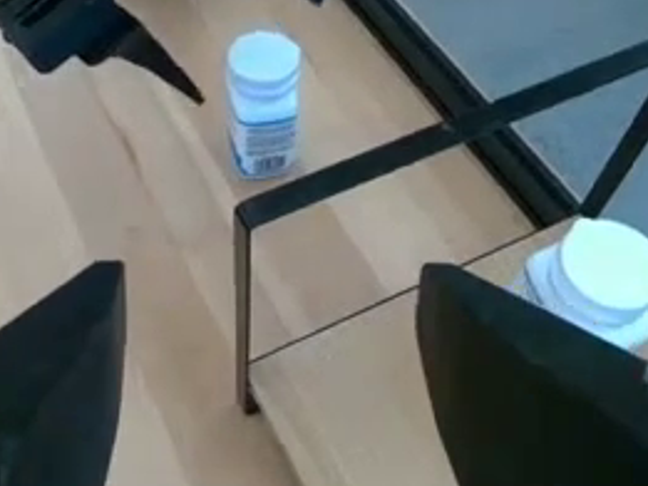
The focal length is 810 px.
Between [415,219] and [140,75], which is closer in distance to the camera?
[415,219]

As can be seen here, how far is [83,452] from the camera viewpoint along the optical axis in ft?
0.276

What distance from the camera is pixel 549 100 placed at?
0.310 metres

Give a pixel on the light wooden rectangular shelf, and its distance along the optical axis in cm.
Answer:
[396,400], 38.4 cm

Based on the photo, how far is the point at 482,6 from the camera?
1.836 m

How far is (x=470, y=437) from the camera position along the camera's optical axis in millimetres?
96

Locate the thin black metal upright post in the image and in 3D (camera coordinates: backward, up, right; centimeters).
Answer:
(244,301), at (-31.2, -2.2, -3.2)

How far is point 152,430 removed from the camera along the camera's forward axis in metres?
0.410

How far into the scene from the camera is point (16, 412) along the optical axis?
0.065 m

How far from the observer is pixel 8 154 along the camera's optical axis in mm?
490

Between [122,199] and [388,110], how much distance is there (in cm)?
18.2

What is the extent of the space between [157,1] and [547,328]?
53.7 cm

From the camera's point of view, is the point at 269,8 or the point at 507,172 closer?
the point at 507,172

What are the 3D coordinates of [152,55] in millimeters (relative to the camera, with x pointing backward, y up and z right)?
(-356, 86, -79)

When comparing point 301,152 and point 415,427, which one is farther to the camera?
point 301,152

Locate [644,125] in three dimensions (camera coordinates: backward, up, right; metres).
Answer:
(-0.384, 0.054, 0.141)

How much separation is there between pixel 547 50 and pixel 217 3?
4.392 feet

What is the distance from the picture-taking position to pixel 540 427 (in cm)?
8.2

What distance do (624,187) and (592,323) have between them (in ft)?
4.429
